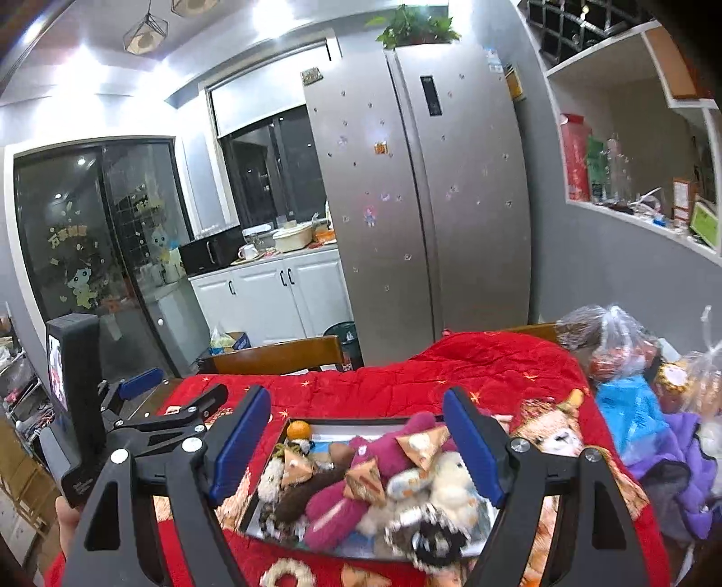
[INFO] nearer the camera, the red bear-print blanket at (474, 366) or the wooden chair at (280, 357): the red bear-print blanket
[INFO] nearer the camera, pixel (220, 226) or the magenta plush at (334, 506): the magenta plush at (334, 506)
[INFO] nearer the camera, pixel (194, 205) or the shallow dark-rimmed tray at (289, 445): the shallow dark-rimmed tray at (289, 445)
[INFO] nearer the camera, pixel (550, 512) or pixel (465, 448): pixel (465, 448)
